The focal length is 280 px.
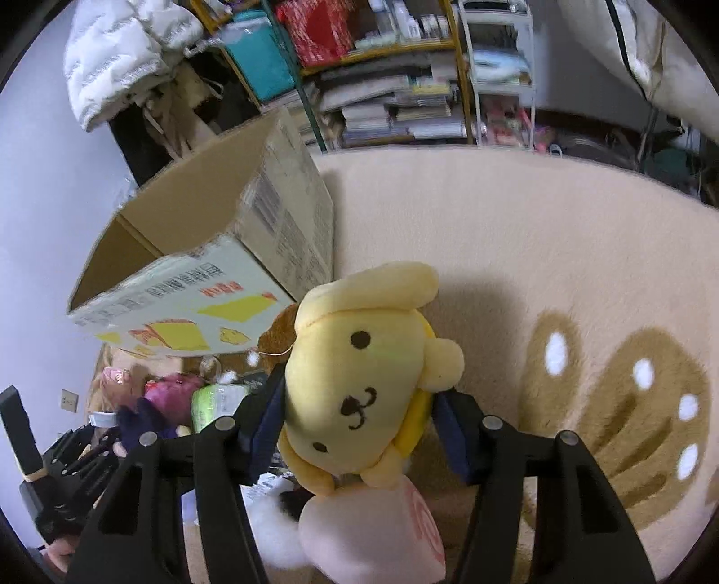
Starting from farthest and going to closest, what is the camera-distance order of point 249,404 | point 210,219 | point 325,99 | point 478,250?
point 325,99
point 210,219
point 478,250
point 249,404

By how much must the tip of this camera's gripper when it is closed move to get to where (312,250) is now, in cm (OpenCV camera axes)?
(-3.1, -6.7, 4.7)

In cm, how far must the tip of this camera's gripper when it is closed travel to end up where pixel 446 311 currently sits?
8.2

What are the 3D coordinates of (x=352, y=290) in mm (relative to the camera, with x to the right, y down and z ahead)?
(-2, -3, 96)

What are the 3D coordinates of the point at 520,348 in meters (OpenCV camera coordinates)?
(0.102, 0.032, 0.153)

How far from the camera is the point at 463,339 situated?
168 millimetres

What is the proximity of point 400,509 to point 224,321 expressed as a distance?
0.470 feet

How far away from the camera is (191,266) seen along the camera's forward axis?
4.32 inches

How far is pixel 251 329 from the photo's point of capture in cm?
17.3

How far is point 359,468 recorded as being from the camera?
9.2cm

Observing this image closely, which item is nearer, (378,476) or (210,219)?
(378,476)

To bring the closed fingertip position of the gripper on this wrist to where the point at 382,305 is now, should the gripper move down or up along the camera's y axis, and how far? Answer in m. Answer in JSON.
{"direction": "up", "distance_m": 0.034}

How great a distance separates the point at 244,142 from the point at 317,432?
21.7 centimetres

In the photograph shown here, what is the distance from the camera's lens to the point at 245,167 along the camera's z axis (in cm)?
20.9

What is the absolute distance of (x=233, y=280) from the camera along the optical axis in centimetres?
12.3

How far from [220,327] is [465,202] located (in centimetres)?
21.6

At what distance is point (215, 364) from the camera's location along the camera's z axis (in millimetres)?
213

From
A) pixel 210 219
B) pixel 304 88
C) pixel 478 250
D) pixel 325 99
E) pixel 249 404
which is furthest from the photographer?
pixel 325 99

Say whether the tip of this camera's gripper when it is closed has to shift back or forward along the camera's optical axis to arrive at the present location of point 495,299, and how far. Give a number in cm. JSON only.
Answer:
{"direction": "forward", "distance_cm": 4.3}

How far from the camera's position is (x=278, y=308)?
15.1cm

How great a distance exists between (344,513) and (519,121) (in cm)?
111.7

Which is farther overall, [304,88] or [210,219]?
[304,88]

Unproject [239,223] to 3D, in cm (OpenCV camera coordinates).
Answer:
(-4.7, -3.0, 10.1)

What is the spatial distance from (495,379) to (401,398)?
9.2cm

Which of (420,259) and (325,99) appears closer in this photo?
(420,259)

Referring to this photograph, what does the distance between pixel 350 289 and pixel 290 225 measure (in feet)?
0.23

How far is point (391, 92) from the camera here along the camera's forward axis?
27.19 inches
